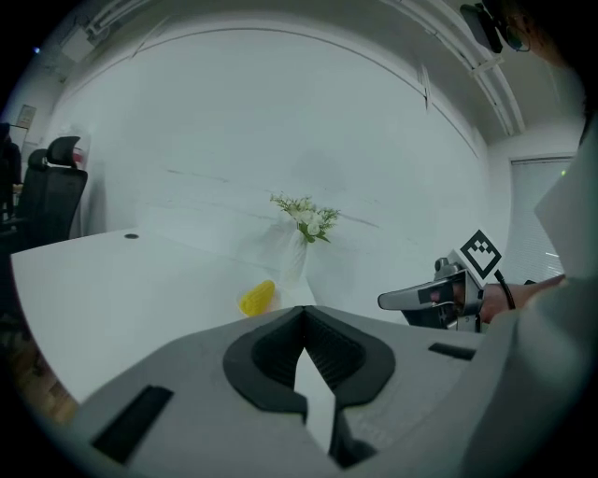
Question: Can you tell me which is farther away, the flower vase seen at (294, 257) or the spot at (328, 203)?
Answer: The spot at (328, 203).

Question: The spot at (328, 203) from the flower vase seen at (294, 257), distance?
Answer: 29.4 centimeters.

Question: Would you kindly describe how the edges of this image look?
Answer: The corners are dark and the view is curved, as with a fisheye lens.

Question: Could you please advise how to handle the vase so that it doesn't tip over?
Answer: Grip its body gently, keep upright.

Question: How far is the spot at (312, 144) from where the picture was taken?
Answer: 54.3 centimeters.

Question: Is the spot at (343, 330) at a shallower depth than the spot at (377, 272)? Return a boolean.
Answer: True

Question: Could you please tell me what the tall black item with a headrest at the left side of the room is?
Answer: It is an office chair.

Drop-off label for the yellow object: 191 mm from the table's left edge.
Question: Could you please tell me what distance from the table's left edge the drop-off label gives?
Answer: The label gives 191 mm from the table's left edge.

